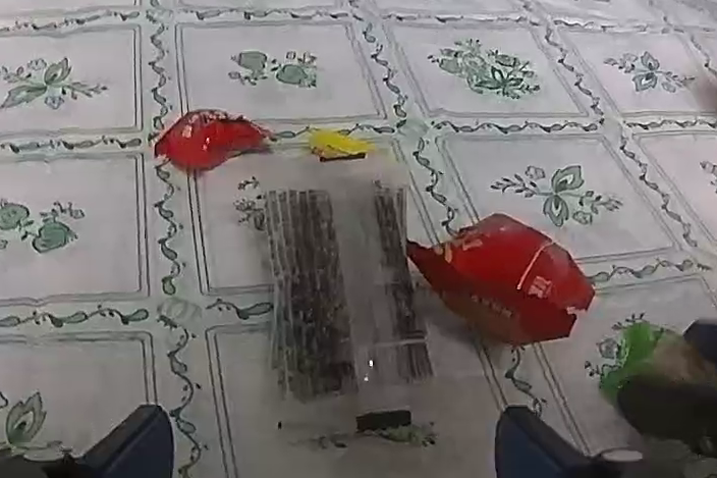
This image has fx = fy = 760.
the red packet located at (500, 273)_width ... 0.043 m
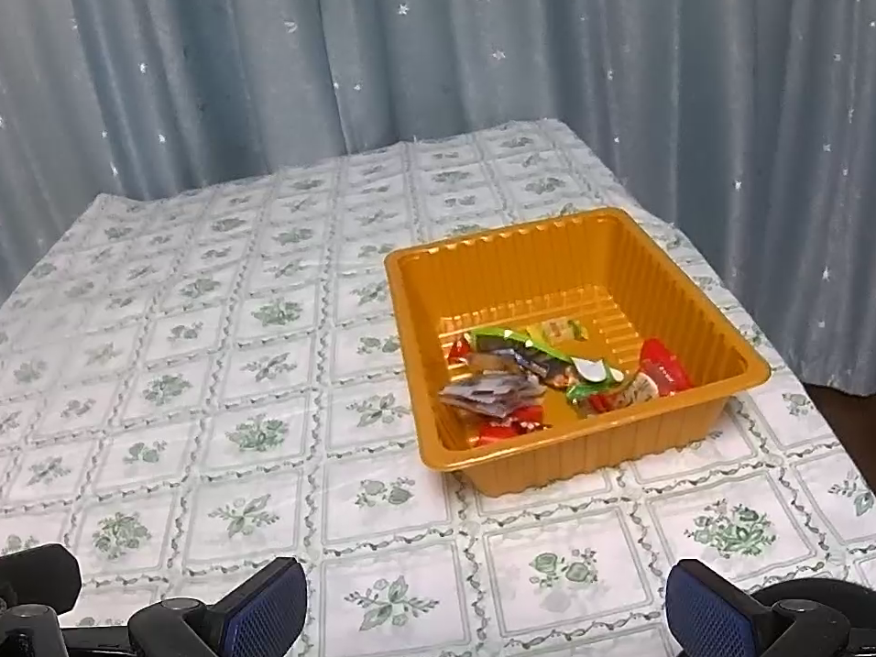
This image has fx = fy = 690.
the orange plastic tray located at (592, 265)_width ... 0.212 m
